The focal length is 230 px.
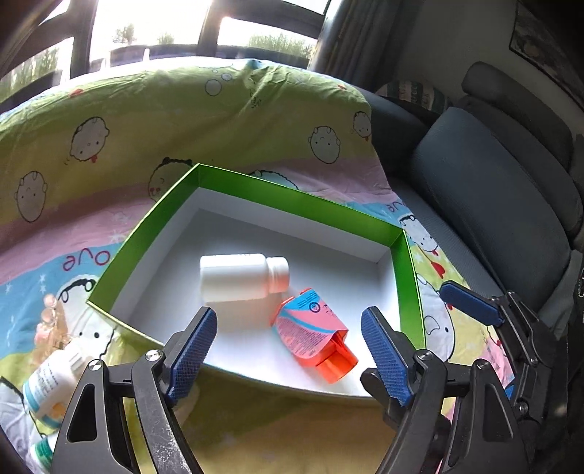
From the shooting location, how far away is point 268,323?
217 mm

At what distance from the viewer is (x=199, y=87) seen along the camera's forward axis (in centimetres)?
28.8

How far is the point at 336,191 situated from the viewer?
40.5 centimetres

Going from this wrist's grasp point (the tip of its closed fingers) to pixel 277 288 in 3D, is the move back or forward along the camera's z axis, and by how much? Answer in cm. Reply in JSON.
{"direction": "forward", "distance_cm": 8.6}

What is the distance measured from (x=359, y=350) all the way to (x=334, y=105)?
0.46m

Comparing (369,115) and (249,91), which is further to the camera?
(369,115)

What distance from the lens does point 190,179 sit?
0.24 meters

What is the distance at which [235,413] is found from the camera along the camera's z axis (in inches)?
5.97

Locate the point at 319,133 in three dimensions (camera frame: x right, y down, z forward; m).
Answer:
(0.060, -0.236, 0.415)

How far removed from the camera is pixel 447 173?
52.6cm

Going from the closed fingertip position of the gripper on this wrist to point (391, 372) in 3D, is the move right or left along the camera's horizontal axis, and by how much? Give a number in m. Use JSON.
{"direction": "right", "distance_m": 0.040}

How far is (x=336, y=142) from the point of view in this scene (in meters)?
0.44

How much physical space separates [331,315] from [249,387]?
0.10 metres

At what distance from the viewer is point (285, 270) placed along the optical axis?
0.712 ft

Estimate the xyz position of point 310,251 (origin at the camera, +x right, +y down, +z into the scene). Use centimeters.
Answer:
(2.7, 0.3, 29.2)

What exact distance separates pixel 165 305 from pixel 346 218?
0.740 feet

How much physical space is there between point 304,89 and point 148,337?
47.2cm

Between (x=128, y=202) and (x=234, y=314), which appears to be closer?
(x=234, y=314)

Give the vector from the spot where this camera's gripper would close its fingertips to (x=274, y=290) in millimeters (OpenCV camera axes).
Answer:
(-15, 5, 86)

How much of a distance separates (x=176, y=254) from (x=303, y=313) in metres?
0.16

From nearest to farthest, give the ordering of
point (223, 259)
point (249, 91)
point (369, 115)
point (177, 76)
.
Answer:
point (223, 259)
point (177, 76)
point (249, 91)
point (369, 115)

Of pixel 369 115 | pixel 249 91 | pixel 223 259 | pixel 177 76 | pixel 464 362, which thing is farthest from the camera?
pixel 369 115

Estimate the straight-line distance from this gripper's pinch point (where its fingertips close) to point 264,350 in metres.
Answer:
0.09

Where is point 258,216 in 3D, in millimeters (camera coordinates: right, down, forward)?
(-40, -42, 288)

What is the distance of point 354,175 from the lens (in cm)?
46.2

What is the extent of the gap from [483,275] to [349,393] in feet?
1.75
